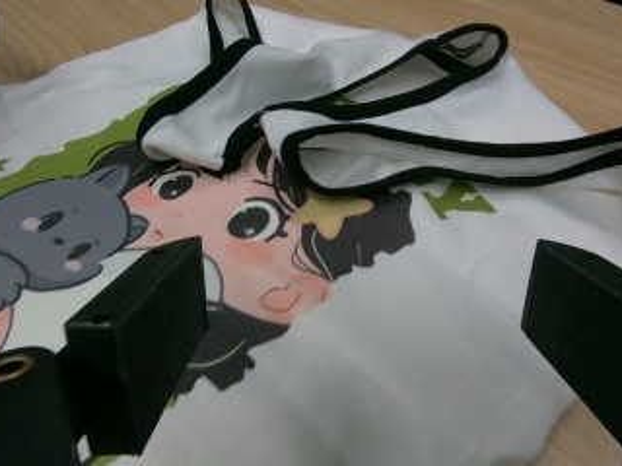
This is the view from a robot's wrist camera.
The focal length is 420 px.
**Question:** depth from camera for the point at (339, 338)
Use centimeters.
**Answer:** Roughly 14.9cm.

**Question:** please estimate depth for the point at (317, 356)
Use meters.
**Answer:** Roughly 0.145m from the viewpoint.

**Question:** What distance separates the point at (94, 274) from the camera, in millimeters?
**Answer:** 170mm, roughly.

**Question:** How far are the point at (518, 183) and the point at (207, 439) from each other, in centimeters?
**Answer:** roughly 16.4cm

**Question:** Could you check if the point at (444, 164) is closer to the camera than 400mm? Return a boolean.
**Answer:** true

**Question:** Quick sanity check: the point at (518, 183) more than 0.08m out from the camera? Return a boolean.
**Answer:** true

